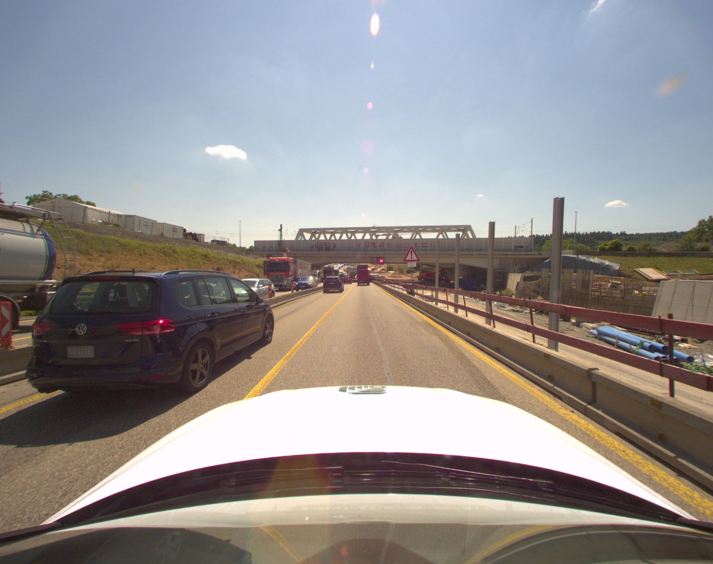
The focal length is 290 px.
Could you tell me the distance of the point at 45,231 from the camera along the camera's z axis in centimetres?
896

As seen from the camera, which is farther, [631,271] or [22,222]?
[631,271]

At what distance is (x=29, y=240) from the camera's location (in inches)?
332

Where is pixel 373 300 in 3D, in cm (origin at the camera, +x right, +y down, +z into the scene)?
(106, 115, 1816)

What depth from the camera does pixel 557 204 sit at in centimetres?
969

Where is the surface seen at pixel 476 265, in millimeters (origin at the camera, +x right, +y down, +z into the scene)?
(26590, -3689, 63774)

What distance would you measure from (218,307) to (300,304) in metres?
11.9

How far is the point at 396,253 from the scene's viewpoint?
70193 millimetres

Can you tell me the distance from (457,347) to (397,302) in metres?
10.9

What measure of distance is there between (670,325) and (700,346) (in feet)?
74.5

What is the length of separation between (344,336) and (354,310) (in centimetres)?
595

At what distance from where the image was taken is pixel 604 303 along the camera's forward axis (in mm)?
36828

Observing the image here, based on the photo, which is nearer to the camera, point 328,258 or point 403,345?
point 403,345

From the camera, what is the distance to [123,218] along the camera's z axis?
138ft

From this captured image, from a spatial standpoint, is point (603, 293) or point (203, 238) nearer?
point (603, 293)

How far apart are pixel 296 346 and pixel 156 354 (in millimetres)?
3441

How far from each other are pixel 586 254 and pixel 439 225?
107 feet

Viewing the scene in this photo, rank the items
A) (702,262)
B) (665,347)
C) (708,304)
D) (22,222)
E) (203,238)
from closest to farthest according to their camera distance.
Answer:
(665,347)
(22,222)
(708,304)
(702,262)
(203,238)

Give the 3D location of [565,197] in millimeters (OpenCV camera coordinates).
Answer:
(7011, -2791, 9629)

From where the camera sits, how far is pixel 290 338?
7230 mm

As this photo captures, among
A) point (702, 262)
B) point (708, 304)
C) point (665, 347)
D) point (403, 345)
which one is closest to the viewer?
point (665, 347)

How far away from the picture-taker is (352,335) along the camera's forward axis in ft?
25.1

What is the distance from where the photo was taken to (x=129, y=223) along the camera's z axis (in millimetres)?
42323
